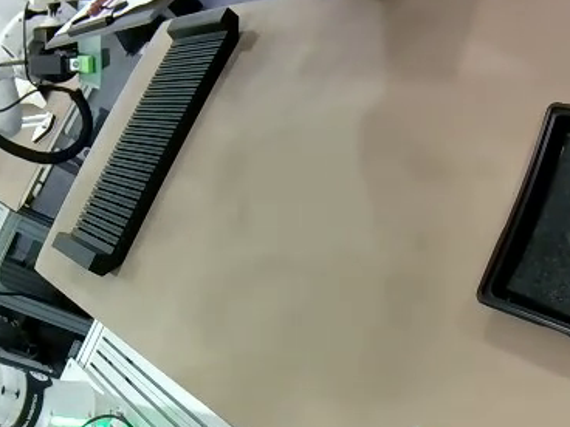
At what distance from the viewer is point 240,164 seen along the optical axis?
0.74 metres

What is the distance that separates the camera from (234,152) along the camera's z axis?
2.514 ft

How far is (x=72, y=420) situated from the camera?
0.90 m

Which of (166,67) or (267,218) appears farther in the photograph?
(166,67)

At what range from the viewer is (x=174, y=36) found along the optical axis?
1.00m

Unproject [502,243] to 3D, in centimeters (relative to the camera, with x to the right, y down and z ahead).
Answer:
(17.6, 2.0, 42.9)

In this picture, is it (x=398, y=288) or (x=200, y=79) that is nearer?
(x=398, y=288)

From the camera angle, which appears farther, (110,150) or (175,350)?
(110,150)

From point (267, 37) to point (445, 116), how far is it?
0.39m

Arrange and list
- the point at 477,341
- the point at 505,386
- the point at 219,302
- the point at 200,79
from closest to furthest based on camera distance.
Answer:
the point at 505,386
the point at 477,341
the point at 219,302
the point at 200,79

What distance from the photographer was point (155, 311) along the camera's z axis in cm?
72.4

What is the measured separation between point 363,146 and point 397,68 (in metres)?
0.11

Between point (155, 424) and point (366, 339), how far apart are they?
0.50 meters

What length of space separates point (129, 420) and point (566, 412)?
29.69 inches

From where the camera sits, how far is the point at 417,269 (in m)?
0.50

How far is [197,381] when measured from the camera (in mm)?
619

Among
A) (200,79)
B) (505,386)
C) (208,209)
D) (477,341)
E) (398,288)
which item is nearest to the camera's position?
(505,386)

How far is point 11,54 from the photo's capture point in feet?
2.65

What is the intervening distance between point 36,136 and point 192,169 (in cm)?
129.3

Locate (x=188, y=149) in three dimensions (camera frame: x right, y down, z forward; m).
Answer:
(-0.147, -0.101, 0.851)

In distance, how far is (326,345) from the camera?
528 mm

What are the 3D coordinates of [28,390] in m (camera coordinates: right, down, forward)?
(-0.447, 0.303, 0.869)

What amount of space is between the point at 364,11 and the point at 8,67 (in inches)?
21.97
